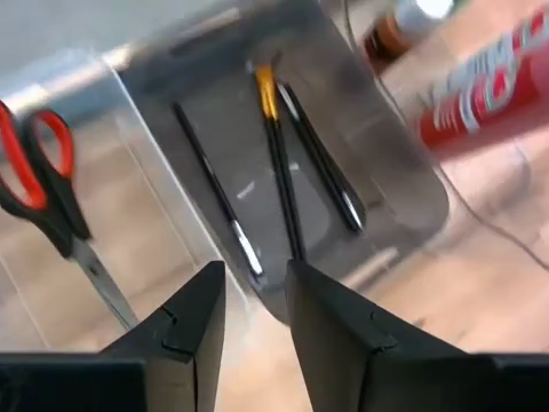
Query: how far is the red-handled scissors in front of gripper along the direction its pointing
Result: The red-handled scissors is 104 mm ahead.
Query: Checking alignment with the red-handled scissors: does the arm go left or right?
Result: I'm going with left.
